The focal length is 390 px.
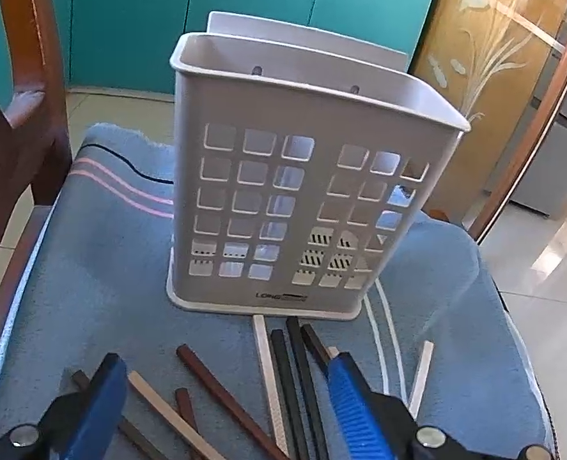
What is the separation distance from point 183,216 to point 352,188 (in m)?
0.087

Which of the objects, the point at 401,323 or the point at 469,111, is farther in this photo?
the point at 469,111

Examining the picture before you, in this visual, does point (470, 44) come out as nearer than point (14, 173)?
No

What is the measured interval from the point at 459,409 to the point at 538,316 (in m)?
1.184

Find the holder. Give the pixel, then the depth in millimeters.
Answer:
(301, 184), 190 millimeters

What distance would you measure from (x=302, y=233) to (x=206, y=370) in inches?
3.68

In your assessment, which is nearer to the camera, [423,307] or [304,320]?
[304,320]

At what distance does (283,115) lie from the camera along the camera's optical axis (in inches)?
6.39

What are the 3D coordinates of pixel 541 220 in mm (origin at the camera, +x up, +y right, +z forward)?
(78, 1341, 1708)

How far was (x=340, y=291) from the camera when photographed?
0.824 ft

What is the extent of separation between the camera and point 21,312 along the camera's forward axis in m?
0.175

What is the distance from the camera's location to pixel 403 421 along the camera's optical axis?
0.267 ft

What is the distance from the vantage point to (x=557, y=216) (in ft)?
6.033

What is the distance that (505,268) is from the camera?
124.7cm

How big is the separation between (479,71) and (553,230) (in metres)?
1.130

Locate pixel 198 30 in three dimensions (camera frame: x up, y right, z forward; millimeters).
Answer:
(721, -279, 1257)

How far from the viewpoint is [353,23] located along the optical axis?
1286 millimetres

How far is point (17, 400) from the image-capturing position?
14.5 cm
